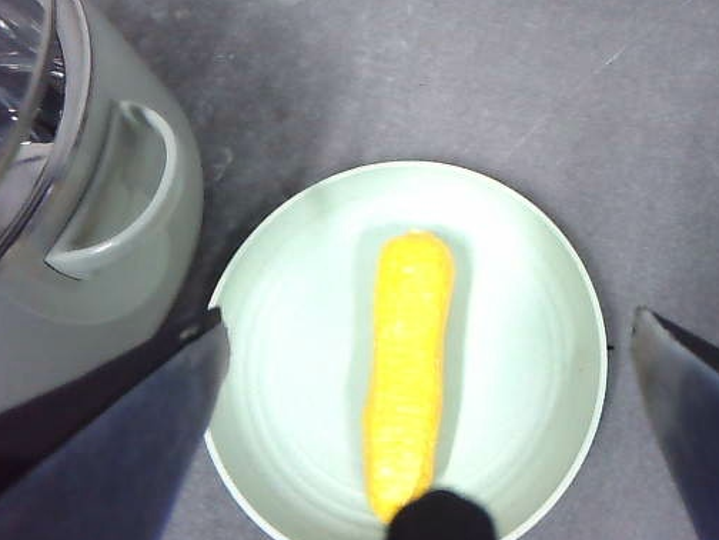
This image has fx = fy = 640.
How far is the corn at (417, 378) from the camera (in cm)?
29.8
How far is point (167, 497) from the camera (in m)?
0.106
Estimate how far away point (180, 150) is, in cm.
26.5
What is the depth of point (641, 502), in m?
0.302
